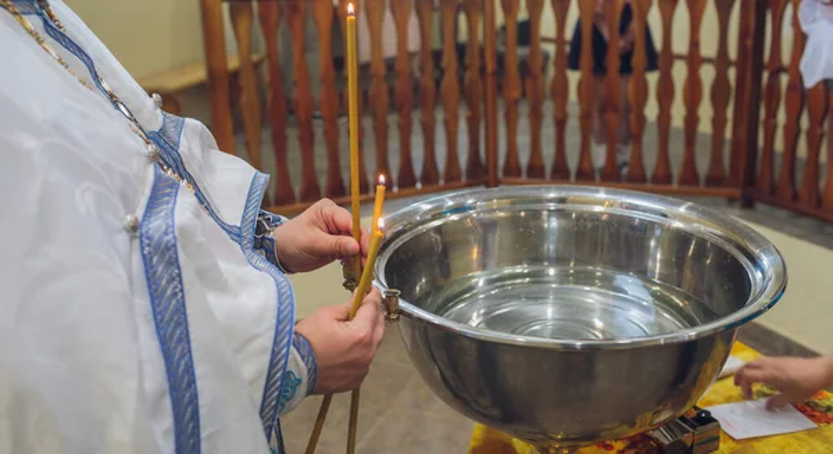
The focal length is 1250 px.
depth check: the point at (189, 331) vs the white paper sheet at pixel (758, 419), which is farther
the white paper sheet at pixel (758, 419)
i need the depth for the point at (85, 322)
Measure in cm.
119.5 cm
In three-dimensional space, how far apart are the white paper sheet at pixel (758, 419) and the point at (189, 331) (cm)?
104.6 cm
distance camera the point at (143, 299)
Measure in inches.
48.8 in
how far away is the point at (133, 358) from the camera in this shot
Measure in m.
1.217 m
